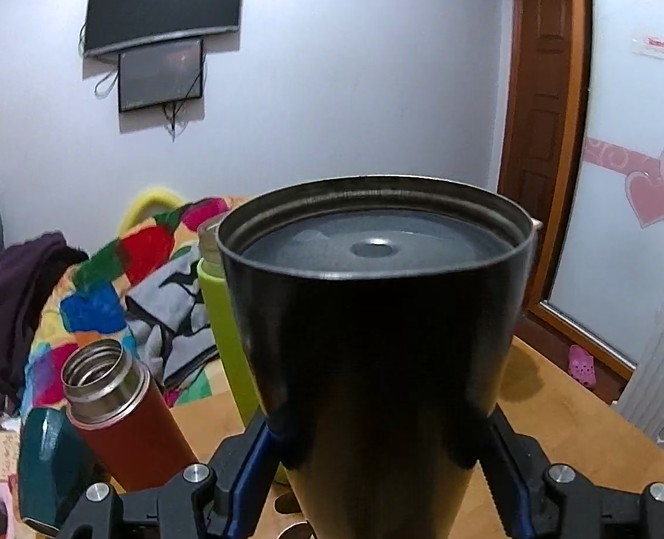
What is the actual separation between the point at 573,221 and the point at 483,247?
152.5cm

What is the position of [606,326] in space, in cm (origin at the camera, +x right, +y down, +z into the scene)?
(110.3, 20.5, 114.1)

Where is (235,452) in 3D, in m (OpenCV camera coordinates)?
(-0.025, 0.044, 0.079)

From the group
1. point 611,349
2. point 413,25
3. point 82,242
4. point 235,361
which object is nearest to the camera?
point 235,361

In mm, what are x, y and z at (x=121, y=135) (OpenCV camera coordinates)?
(-1009, -654, 1417)

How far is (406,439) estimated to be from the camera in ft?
0.20

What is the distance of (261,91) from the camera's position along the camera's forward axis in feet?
5.28

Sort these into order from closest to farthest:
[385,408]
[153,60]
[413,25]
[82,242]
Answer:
[385,408] → [153,60] → [82,242] → [413,25]

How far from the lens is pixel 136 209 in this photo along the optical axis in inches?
62.42

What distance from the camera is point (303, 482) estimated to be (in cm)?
8.1

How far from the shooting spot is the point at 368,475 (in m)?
0.07

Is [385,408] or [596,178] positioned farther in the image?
[596,178]

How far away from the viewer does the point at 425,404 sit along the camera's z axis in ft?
0.19

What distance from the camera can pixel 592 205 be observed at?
3.753ft

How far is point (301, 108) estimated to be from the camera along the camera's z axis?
1721mm

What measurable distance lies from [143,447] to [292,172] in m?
1.80

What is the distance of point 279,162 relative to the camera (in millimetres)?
1803

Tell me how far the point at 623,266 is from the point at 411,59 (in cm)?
156.5

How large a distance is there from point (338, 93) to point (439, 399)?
1951 millimetres

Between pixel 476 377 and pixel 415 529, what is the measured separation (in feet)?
0.20

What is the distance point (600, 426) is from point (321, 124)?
183.4 centimetres

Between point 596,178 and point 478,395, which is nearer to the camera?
point 478,395

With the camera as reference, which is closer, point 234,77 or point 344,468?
point 344,468
